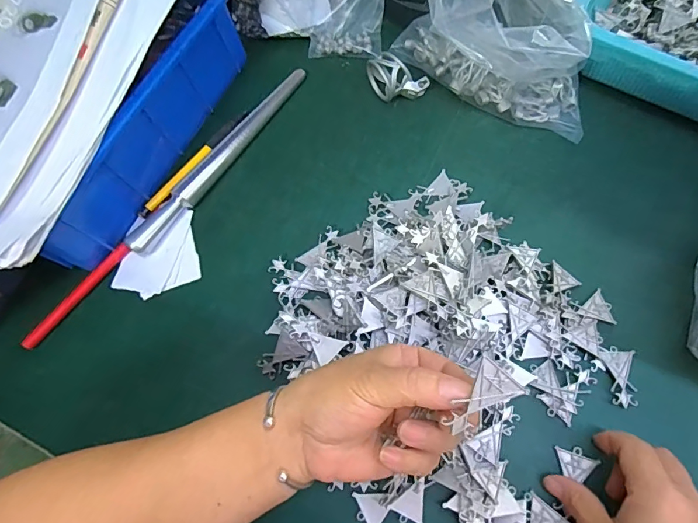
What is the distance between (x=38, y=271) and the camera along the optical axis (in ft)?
1.331

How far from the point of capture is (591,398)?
306mm

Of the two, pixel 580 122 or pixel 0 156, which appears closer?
pixel 0 156

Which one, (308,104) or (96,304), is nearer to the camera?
(96,304)

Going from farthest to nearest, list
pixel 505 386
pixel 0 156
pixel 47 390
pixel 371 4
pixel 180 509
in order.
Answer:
pixel 371 4 > pixel 47 390 > pixel 0 156 > pixel 180 509 > pixel 505 386

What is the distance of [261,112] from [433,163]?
0.179 metres

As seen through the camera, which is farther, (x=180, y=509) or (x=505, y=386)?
(x=180, y=509)

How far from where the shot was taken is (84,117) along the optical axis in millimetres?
350

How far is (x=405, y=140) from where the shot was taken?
418 millimetres

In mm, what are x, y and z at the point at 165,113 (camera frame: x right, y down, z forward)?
(-158, -130, 396)

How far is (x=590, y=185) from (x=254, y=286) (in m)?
0.314

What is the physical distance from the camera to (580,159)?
38.4 centimetres

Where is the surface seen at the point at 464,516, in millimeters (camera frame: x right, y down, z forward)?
(79, 173, 284)

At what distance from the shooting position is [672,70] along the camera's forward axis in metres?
0.347

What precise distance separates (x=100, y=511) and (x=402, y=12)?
0.482m

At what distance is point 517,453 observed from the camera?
305 millimetres

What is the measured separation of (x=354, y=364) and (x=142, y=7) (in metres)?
0.329

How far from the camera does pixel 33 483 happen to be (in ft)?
0.826

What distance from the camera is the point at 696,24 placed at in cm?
35.2

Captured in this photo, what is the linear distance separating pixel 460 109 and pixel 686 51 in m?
0.200

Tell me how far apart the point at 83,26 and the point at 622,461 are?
0.492 meters

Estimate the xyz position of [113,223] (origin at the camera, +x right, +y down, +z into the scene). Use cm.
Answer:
(-20.4, -3.4, 40.1)

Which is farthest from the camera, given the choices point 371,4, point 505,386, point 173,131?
point 371,4
